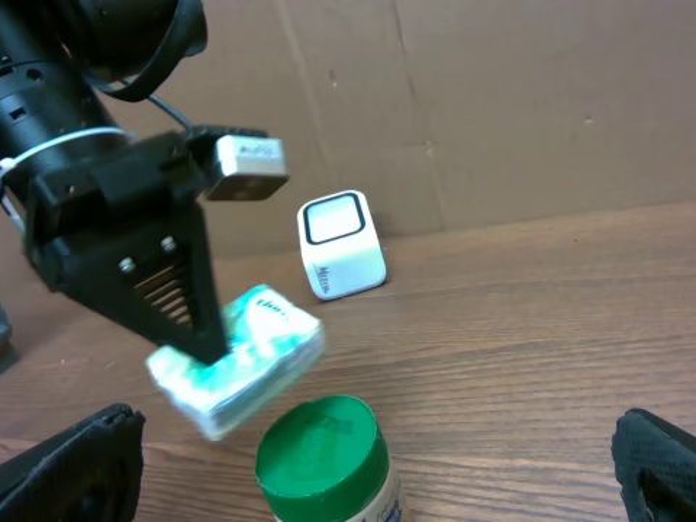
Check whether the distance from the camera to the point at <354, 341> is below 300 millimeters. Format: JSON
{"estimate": false}
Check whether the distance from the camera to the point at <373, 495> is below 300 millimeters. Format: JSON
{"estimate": true}
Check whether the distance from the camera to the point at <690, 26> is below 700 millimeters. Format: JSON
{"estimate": true}
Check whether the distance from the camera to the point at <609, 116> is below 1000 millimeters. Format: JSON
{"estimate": true}
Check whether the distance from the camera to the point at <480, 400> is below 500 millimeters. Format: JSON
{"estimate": true}
